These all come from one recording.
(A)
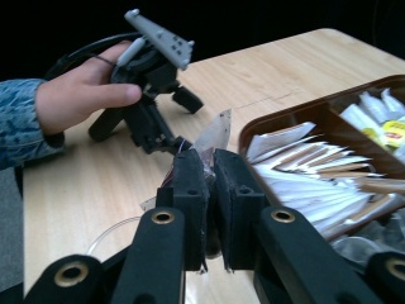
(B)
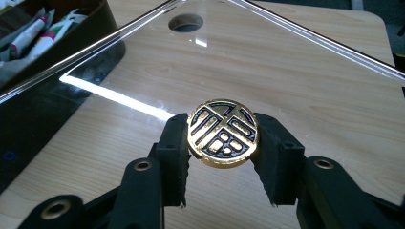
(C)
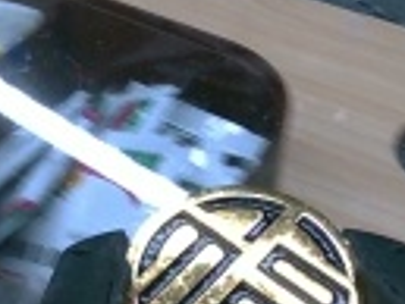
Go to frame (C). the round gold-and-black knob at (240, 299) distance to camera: 3 inches
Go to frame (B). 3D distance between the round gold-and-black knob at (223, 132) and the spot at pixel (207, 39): 8 inches
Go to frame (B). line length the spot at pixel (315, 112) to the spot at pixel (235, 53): 4 inches
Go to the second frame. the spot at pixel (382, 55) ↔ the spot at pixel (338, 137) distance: 5 inches
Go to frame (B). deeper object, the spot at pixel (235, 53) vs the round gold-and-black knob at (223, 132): The spot at pixel (235, 53)
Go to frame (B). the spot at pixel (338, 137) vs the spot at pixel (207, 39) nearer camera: The spot at pixel (338, 137)
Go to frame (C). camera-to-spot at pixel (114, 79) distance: 11 inches
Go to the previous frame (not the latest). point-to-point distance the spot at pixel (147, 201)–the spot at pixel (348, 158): 7 inches
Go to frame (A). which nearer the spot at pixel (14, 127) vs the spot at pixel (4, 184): The spot at pixel (14, 127)
